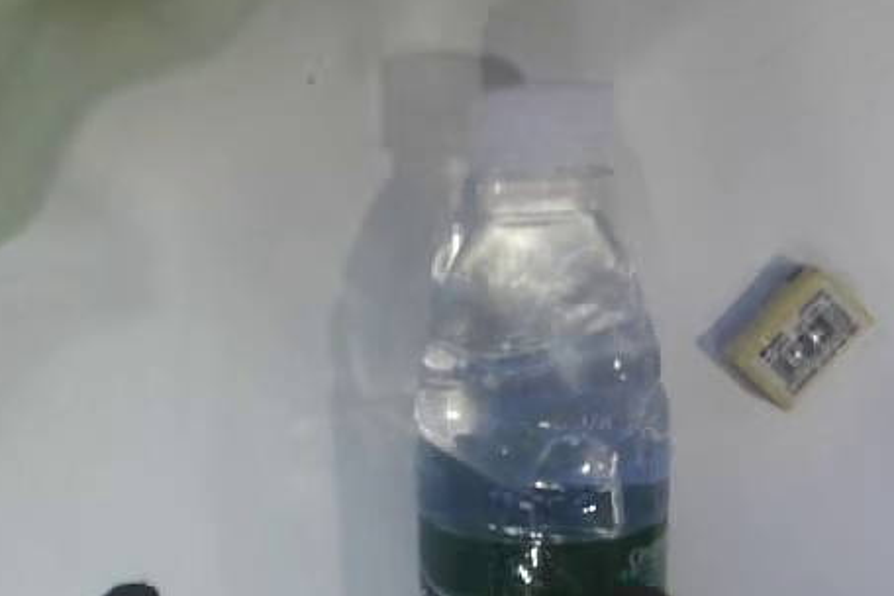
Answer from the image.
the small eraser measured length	3.3 centimetres
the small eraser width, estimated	2.2 centimetres
